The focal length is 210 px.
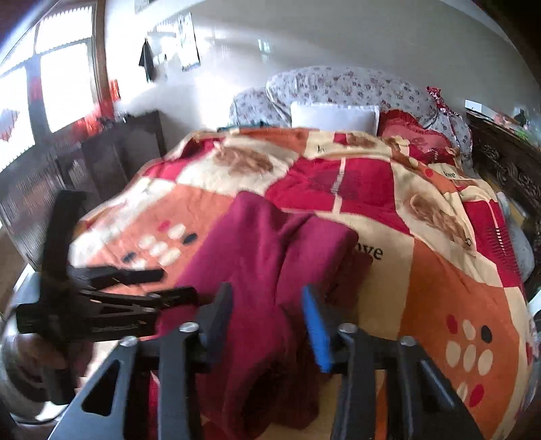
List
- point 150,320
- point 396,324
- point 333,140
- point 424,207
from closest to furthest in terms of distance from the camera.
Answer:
1. point 150,320
2. point 396,324
3. point 424,207
4. point 333,140

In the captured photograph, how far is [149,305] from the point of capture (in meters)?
0.137

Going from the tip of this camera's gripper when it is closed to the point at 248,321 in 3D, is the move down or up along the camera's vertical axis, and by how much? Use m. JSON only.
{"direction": "down", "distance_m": 0.036}

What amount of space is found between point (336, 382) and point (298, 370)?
6.4 cm

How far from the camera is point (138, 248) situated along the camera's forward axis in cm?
34.5

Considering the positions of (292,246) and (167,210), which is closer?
(292,246)

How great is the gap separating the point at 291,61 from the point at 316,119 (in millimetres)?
598

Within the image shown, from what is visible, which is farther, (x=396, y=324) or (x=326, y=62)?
(x=326, y=62)

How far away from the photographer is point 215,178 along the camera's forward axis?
43.6 centimetres

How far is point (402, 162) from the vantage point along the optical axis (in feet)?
1.516

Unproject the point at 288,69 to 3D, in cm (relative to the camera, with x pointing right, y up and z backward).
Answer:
(13.7, 101.9, -99.0)

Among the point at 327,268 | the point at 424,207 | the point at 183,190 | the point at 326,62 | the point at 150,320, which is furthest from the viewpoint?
the point at 326,62

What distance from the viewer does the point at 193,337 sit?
7.3cm

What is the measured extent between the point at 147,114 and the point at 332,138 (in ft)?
5.696

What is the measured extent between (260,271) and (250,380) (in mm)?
102

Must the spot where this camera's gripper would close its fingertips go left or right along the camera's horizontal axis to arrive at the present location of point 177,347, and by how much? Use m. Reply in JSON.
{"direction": "left", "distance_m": 0.034}

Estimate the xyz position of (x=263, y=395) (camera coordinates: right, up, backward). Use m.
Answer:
(-0.002, -0.118, -0.118)

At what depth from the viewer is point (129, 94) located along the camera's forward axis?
1448mm

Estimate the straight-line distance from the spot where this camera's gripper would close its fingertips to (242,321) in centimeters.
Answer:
5.6

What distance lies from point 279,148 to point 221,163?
0.178 metres

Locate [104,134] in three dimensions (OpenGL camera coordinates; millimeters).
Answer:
(-1236, 752, -1086)

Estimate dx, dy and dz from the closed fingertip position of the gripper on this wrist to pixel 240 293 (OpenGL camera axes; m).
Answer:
(-0.025, -0.020, -0.058)

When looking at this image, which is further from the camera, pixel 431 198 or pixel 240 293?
pixel 431 198

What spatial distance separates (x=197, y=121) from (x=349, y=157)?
4.724 feet

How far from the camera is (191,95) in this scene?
4.325ft

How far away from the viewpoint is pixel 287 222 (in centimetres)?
23.0

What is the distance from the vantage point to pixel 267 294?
0.566 ft
